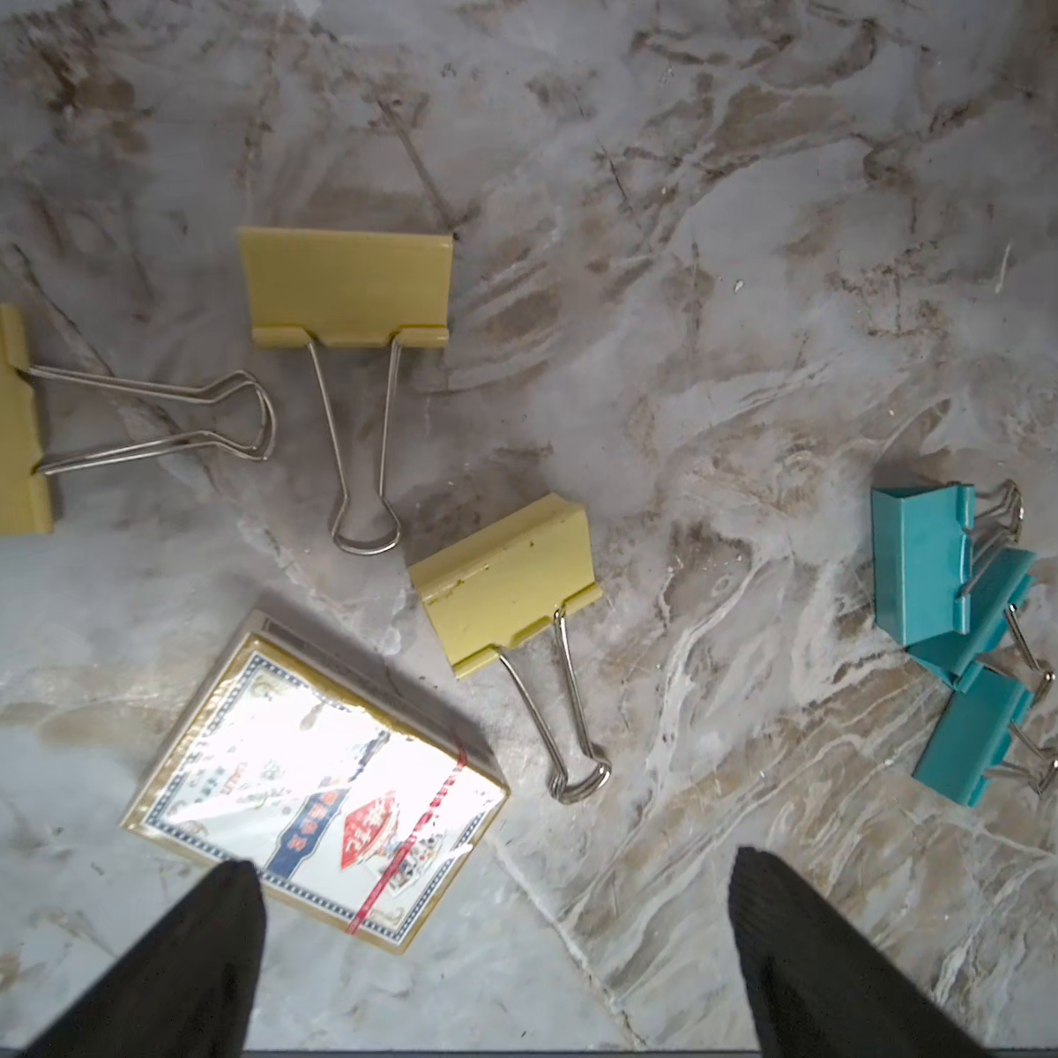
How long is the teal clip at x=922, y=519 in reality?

5.1 centimetres.

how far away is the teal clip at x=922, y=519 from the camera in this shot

20.1 centimetres.

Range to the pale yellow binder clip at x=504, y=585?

16.7 centimetres.

